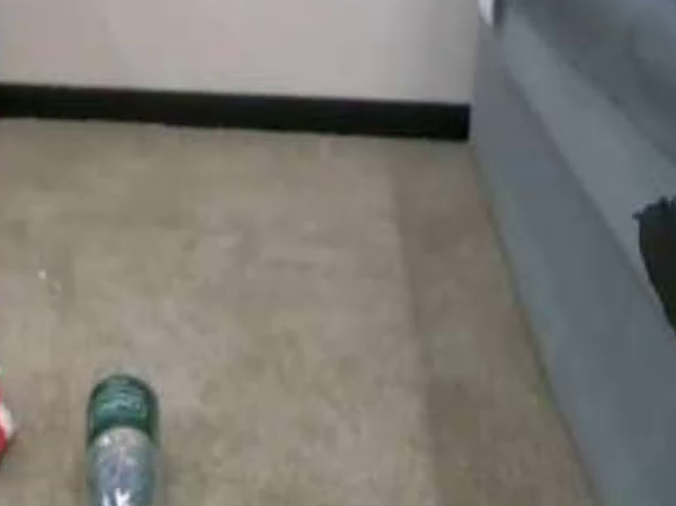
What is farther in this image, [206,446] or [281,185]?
[281,185]

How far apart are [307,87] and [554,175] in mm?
661

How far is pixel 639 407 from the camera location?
52.5cm

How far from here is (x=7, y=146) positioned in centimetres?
120.8

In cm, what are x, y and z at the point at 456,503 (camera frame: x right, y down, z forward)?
(9.2, 15.0, 65.8)

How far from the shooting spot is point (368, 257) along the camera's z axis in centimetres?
100.1

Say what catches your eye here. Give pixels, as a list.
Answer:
- small clear bottle [121,482]

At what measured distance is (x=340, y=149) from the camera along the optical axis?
4.250ft

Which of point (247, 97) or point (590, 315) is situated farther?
point (247, 97)

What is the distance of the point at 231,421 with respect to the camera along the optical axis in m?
0.717

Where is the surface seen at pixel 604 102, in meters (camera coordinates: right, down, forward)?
(0.190, -0.083, 0.597)

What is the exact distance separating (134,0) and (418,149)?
0.506 m

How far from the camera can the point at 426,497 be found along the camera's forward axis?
661 mm

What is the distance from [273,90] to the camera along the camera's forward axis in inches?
52.48

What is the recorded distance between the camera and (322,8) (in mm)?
1299

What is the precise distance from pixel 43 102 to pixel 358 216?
60.3 cm

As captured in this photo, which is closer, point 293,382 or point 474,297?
point 293,382

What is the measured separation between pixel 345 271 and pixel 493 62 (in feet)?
1.007
